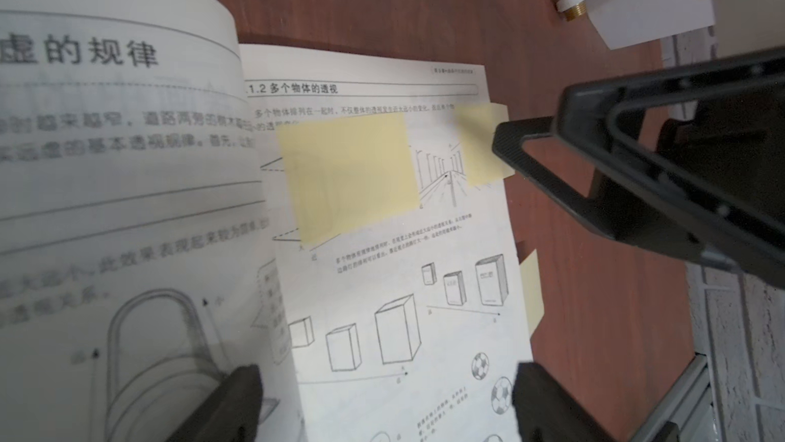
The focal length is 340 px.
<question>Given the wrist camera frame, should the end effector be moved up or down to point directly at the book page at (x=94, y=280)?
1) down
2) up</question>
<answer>2</answer>
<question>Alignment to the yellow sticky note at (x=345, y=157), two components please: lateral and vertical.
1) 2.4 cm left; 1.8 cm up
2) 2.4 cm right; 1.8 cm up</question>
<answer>1</answer>
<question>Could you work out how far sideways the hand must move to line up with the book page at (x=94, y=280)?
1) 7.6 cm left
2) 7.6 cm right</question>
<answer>1</answer>
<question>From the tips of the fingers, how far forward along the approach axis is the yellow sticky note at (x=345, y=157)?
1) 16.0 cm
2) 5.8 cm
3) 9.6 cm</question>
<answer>3</answer>
